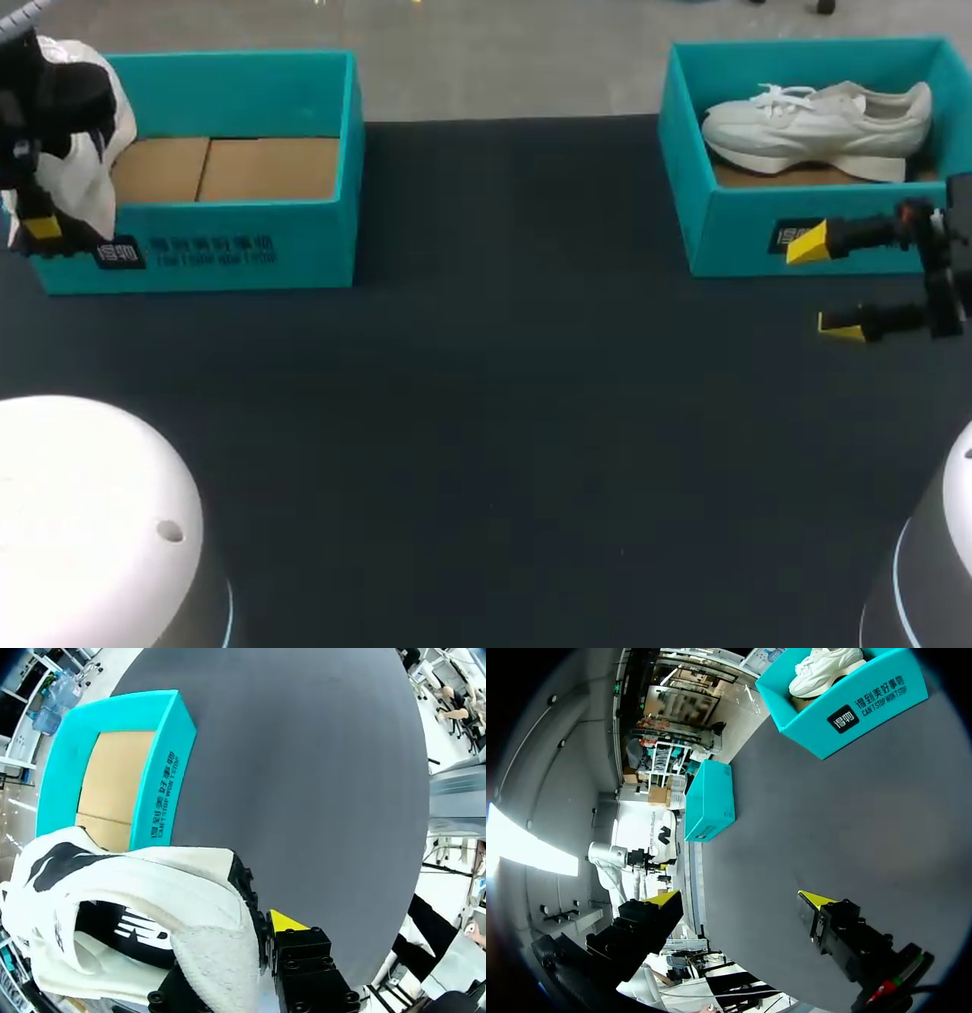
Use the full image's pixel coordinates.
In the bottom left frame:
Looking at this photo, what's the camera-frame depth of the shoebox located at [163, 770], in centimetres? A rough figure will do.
Its depth is about 26 cm.
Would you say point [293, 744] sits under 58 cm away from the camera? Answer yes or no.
Yes.
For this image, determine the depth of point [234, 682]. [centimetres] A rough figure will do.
Close to 35 cm.
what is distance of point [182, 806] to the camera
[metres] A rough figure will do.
It's roughly 0.35 m from the lens.
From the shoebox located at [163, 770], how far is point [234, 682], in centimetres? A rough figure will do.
Roughly 29 cm in a straight line.
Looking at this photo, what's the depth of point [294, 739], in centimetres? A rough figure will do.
The depth is 35 cm.
